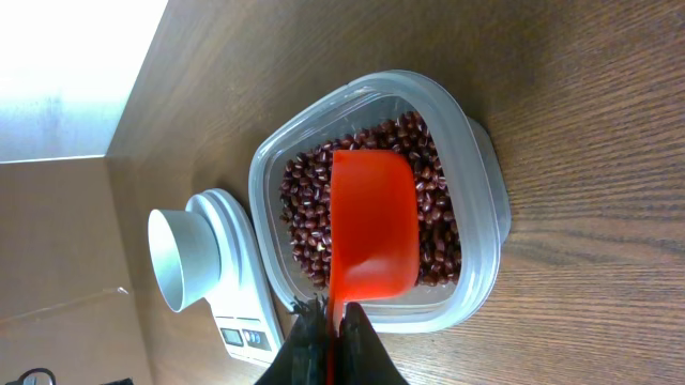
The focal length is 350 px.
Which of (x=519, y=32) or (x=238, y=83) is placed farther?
(x=238, y=83)

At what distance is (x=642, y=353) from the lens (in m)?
0.152

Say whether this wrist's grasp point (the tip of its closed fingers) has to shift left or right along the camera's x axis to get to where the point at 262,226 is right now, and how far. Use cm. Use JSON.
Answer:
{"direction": "left", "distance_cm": 5.2}

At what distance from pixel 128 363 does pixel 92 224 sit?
0.431 metres

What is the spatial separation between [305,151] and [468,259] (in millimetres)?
129

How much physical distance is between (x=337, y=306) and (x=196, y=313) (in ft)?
2.014

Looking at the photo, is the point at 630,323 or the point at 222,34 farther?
the point at 222,34

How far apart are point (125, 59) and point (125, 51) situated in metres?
0.025

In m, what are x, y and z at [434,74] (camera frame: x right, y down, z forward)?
(0.057, -0.070, 0.207)

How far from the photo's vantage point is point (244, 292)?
0.393m

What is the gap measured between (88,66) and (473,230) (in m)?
0.743

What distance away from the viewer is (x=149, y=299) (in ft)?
2.948

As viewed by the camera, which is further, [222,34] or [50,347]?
[50,347]

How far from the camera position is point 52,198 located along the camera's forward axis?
99.4 centimetres

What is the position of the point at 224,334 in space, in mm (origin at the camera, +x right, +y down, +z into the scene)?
(-160, 197, 479)

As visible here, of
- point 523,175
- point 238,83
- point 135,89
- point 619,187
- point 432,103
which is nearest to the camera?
point 432,103

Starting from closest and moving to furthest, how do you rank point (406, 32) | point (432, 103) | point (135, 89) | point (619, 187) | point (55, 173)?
point (432, 103) → point (619, 187) → point (406, 32) → point (135, 89) → point (55, 173)

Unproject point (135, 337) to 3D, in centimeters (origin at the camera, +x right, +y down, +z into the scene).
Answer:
(-62.3, 44.5, 105.1)

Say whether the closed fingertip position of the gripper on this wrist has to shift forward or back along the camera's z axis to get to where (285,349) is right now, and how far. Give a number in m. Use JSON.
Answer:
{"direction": "back", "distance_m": 0.029}

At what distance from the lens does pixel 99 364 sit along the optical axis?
988 mm

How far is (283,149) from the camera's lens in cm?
21.9

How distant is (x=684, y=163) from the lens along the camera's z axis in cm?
13.4

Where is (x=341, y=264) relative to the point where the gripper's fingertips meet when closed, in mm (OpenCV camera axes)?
(1, -15, 0)

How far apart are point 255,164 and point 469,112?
5.36 inches

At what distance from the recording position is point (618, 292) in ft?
0.510

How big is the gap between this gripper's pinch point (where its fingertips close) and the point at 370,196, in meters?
0.036

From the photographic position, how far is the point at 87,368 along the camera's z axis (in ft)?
3.182
